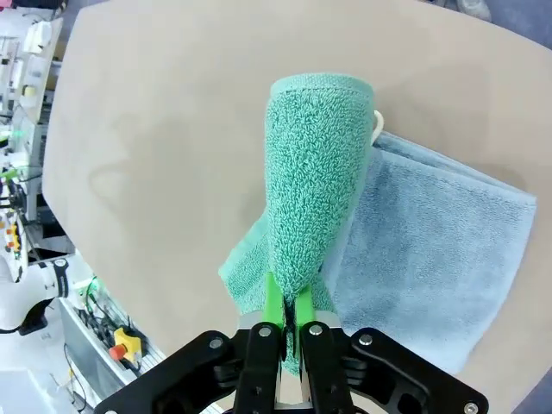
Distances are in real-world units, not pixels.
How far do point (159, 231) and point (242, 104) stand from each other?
235 mm

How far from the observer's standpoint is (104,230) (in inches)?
22.11

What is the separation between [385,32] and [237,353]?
0.993ft

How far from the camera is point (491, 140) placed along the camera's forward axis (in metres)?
0.22

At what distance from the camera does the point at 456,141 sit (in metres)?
0.24

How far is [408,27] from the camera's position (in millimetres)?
248

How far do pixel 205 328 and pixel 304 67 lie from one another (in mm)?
367

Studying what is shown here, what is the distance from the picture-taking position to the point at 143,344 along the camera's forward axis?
77.6 cm

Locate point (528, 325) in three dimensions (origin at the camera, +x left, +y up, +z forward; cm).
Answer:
(-23.3, -10.5, 20.8)

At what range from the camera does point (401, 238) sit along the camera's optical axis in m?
0.26

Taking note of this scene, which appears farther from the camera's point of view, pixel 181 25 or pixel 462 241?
pixel 181 25

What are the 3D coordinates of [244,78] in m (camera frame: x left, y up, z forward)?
(0.039, 0.160, 0.351)

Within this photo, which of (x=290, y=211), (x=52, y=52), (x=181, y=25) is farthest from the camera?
(x=52, y=52)

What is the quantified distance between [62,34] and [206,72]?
157.9cm

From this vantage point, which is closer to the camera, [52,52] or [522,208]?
[522,208]

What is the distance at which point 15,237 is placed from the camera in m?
1.54

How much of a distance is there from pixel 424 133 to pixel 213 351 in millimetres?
250

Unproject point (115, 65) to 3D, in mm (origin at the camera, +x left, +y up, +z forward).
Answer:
(322, 290, 514)

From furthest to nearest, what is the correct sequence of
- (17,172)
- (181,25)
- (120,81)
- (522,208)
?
(17,172)
(120,81)
(181,25)
(522,208)

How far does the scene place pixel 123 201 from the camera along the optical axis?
0.51 metres

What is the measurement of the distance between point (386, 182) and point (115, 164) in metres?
0.48

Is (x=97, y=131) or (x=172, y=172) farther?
(x=97, y=131)

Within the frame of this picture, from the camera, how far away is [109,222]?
54.7 cm
